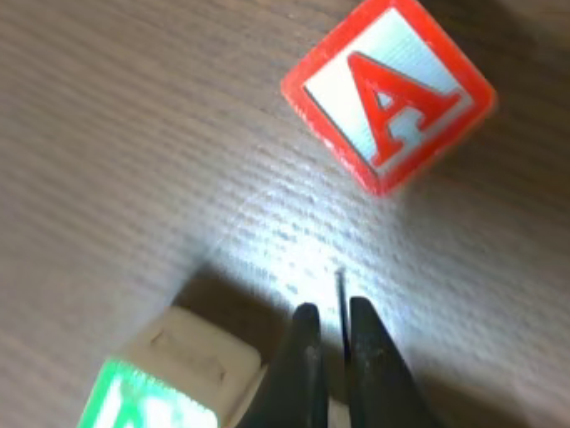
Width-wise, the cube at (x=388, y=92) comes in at 30 mm.
